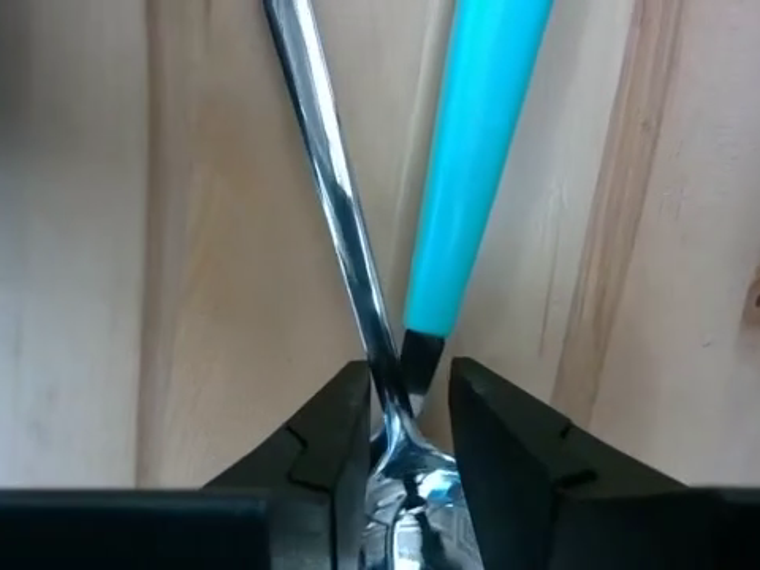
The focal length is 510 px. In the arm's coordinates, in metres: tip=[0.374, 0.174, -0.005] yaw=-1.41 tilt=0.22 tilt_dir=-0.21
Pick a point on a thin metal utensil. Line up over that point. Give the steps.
Thin metal utensil: at (417, 537)
Where the gripper would land: (411, 379)
Gap right in the picture ≈ 0.002 m
Gap up in the picture ≈ -0.038 m
Picture right, in the arm's axes = (cos(yaw), sin(yaw)) = (cos(-1.41), sin(-1.41)) = (0.160, -0.987)
Picture up, in the arm's axes = (-sin(yaw), cos(yaw)) = (0.987, 0.160)
Move = gap right × picture right + gap up × picture up = 0.002 × (0.160, -0.987) + (-0.038) × (0.987, 0.160) = (-0.037, -0.008) m
New position = tip + move = (0.374, 0.174) + (-0.037, -0.008) = (0.337, 0.166) m
Distance to move = √((-0.037)² + (-0.008)²) = 0.038 m
Lined up before the move (within 0.02 m)? 0.038 ≥ 0.02, so no
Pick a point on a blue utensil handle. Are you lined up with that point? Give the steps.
Blue utensil handle: at (497, 29)
Where the gripper would land: (411, 379)
Gap right in the picture ≈ 0.014 m
Gap up in the picture ≈ 0.068 m
Picture right, in the arm's axes = (cos(yaw), sin(yaw)) = (cos(-1.41), sin(-1.41)) = (0.160, -0.987)
Picture up, in the arm's axes = (-sin(yaw), cos(yaw)) = (0.987, 0.160)
Move = gap right × picture right + gap up × picture up = 0.014 × (0.160, -0.987) + 0.068 × (0.987, 0.160) = (0.069, -0.003) m
New position = tip + move = (0.374, 0.174) + (0.069, -0.003) = (0.443, 0.171) m
Distance to move = √(0.069² + (-0.003)²) = 0.069 m
Lined up (within 0.02 m)? 0.069 ≥ 0.02, so no
